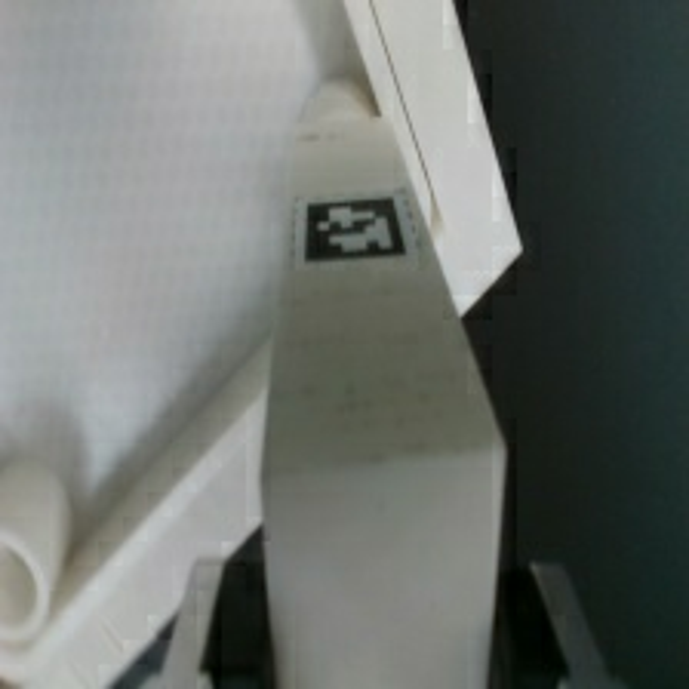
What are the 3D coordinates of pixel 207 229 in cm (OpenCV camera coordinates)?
(-5.5, -2.4, 19.0)

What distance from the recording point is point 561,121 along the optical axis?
0.618 feet

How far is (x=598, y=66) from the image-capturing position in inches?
7.22

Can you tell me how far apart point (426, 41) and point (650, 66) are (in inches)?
3.80

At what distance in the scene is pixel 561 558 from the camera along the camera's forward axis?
0.25m

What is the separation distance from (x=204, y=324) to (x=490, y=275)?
0.11 meters

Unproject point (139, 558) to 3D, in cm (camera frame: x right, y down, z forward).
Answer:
(-8.5, 5.0, 19.7)

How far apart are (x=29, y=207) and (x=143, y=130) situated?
48 mm

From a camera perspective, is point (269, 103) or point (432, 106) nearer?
point (432, 106)

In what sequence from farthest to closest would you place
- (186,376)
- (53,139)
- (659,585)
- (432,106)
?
(659,585) → (186,376) → (53,139) → (432,106)

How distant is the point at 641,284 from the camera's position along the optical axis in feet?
0.69

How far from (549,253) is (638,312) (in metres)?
0.05

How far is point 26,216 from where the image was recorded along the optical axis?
18.5 centimetres

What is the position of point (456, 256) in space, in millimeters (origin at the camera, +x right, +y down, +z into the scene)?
(38, -16, 170)

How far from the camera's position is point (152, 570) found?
0.20 m

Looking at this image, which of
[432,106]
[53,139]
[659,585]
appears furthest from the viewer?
[659,585]

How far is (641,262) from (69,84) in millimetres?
228

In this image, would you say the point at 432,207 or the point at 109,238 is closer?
the point at 432,207

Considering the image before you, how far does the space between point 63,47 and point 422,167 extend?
5.01 inches

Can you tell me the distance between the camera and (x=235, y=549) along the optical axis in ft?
0.64

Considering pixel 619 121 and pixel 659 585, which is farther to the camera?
pixel 659 585

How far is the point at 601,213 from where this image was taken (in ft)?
0.66

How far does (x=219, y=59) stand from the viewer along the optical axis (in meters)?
0.17
